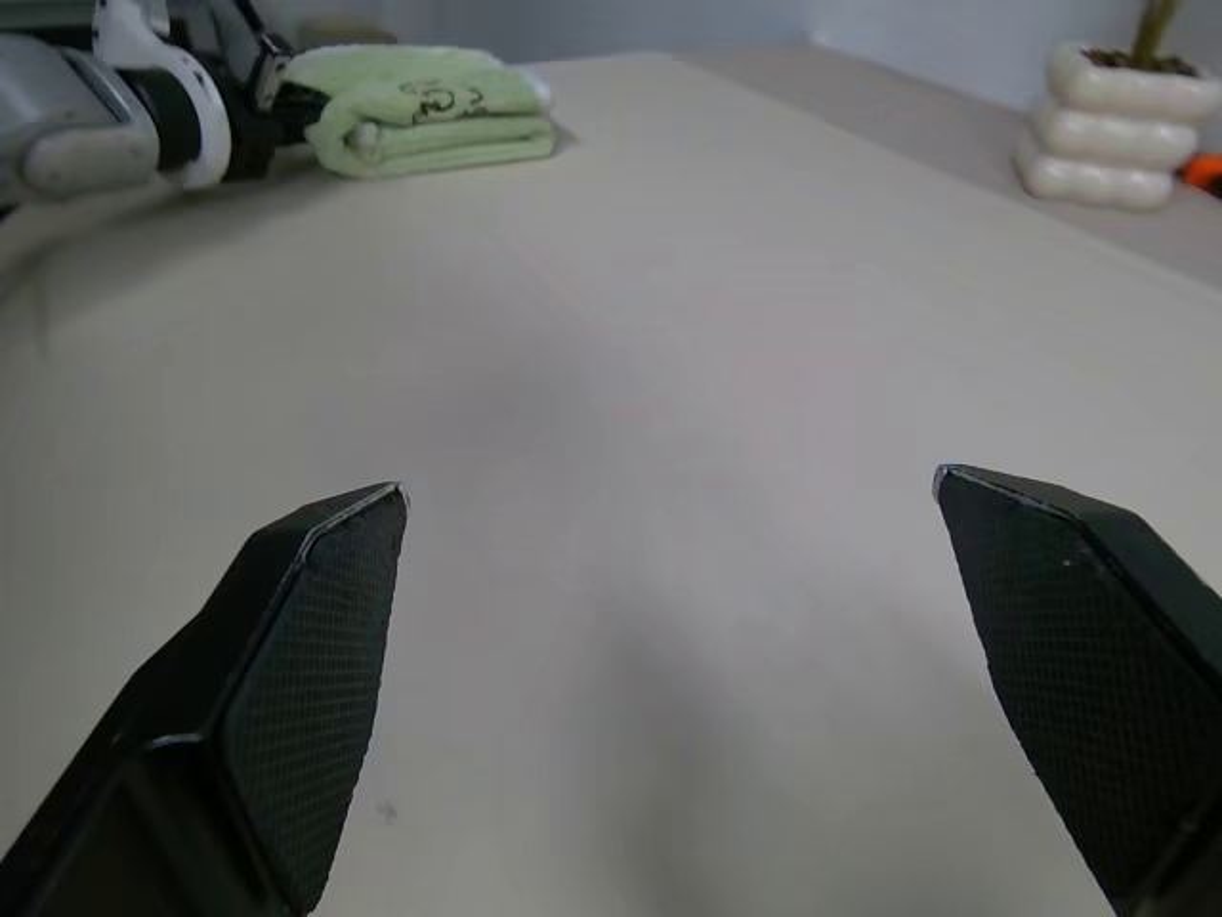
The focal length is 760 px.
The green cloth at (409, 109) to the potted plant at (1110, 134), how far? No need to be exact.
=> roughly 43 centimeters
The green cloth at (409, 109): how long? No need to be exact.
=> roughly 14 centimeters
